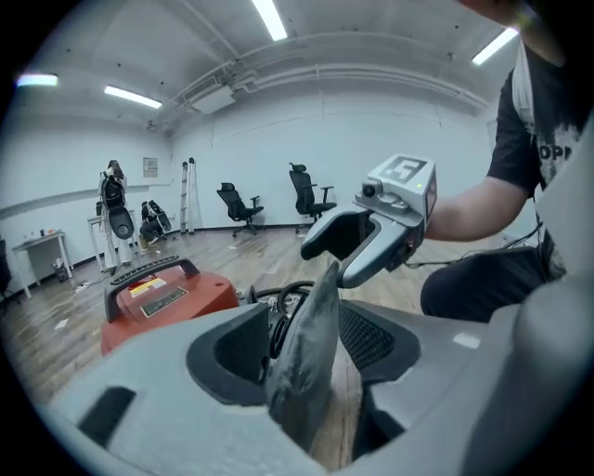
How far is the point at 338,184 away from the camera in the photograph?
2528 mm

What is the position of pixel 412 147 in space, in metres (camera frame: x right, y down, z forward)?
(2.137, -1.715, 2.025)

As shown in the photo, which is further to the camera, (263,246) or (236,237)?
(236,237)

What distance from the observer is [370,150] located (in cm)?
223.3

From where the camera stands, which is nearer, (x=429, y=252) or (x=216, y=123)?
(x=429, y=252)

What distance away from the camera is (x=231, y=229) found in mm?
3251

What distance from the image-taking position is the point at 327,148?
2.387 metres

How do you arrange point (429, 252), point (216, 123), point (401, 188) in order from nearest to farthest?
point (401, 188), point (429, 252), point (216, 123)

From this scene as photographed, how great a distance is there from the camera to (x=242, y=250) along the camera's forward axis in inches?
66.64

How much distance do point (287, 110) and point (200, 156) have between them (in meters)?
2.508

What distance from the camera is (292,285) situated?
79.8 centimetres

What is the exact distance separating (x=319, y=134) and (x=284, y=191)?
131.5cm

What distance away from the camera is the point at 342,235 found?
0.649 ft

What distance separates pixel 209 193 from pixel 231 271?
300.8cm

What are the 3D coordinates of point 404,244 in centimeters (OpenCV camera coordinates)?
(12.0, 1.0, 14.3)

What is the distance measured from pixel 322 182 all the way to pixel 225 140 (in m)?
2.530

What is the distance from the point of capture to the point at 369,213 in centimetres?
18.0
